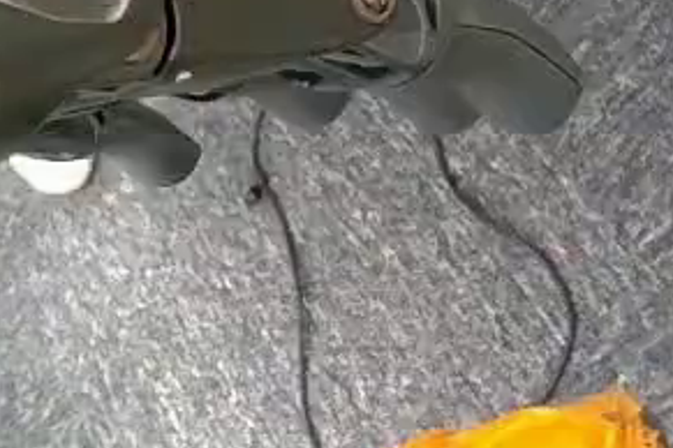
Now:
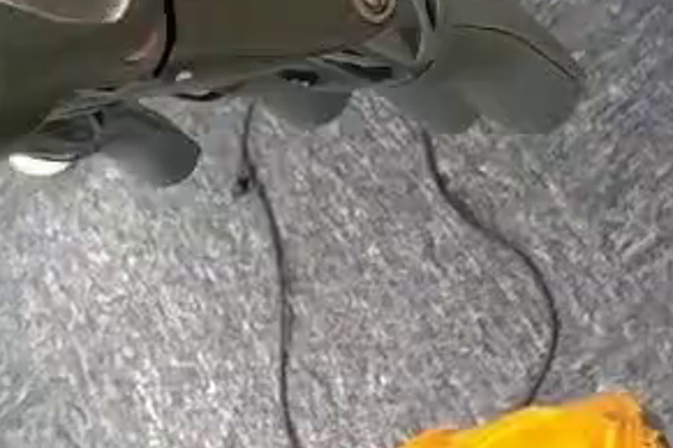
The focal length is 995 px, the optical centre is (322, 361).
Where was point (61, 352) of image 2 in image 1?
[83, 367]
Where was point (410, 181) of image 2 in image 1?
[422, 181]
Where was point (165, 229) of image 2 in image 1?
[181, 241]
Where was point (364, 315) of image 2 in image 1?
[382, 317]
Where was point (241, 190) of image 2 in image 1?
[254, 198]
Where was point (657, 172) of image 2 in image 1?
[670, 158]
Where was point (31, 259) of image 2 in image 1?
[50, 277]
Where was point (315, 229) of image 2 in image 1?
[330, 234]
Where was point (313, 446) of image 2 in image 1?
out of view
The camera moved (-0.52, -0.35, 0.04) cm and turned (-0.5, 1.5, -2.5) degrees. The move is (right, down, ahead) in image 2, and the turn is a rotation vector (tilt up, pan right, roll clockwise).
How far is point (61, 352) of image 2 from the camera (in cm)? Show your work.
Match in image 1: (83, 367)
Lens distortion: small
Without the rotation = (83, 367) rotated by (0.5, -1.5, 2.5) degrees = (55, 347)
Disparity in x = 55 - 61 = -6 px, too small to triangulate
Estimated depth: about 97.3 cm
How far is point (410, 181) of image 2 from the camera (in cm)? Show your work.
Match in image 1: (422, 181)
Lens distortion: small
Without the rotation = (422, 181) rotated by (0.5, -1.5, 2.5) degrees = (404, 176)
Disparity in x = 404 - 410 = -6 px, too small to triangulate
Estimated depth: about 79.0 cm
